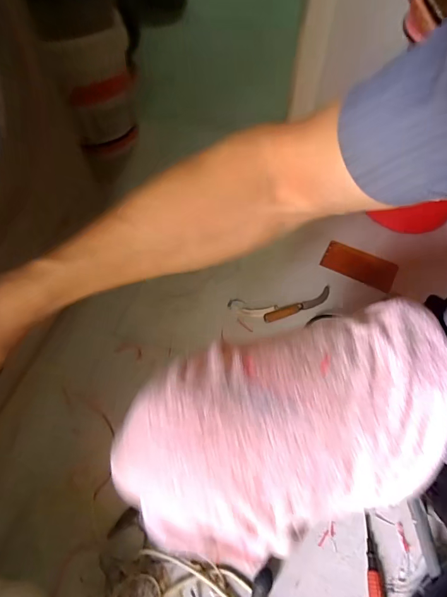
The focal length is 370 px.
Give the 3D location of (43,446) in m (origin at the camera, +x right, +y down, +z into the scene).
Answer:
(-0.351, 0.288, 0.715)

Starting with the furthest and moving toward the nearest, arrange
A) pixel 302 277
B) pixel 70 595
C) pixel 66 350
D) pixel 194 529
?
pixel 302 277, pixel 66 350, pixel 70 595, pixel 194 529

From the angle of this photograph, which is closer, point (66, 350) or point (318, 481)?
point (318, 481)

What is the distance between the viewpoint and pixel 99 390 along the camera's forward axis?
77.3 centimetres

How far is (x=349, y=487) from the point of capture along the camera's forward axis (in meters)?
0.30

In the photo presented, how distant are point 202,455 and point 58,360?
0.62 meters

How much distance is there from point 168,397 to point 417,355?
21.0cm

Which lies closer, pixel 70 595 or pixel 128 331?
pixel 70 595

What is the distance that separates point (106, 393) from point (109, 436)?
0.09 metres

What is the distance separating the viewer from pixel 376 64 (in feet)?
3.69

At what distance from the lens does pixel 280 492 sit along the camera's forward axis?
0.27 m

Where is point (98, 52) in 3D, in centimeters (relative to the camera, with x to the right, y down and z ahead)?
(-30.5, -59.8, 88.9)

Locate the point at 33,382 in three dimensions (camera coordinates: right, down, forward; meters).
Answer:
(-0.396, 0.175, 0.760)

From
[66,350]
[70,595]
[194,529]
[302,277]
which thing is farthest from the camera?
[302,277]

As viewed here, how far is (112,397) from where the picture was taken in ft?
2.50

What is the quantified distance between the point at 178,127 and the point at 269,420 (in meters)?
1.16

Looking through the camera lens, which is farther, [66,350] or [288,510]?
[66,350]

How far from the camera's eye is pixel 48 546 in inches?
24.10

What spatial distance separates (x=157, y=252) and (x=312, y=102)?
1.15 m

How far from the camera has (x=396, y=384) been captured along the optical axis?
11.85 inches

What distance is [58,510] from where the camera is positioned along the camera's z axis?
64.8 centimetres

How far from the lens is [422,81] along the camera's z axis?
0.19 metres

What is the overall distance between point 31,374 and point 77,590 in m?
0.39
